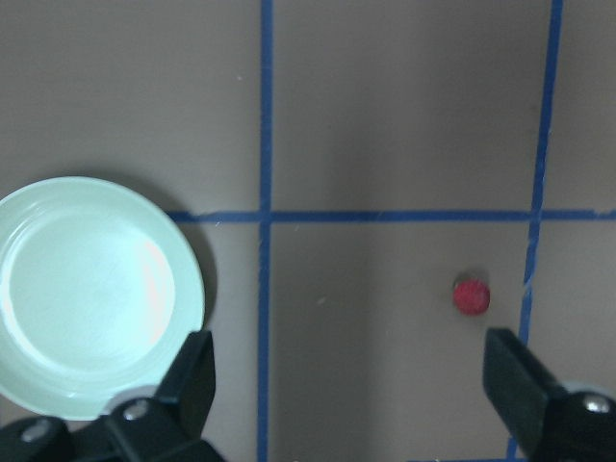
From the wrist camera, does the plate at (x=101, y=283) show up left or right of the gripper?
left
What is the forward (approach-axis) distance from the jaw tips to the plate in mm?
209
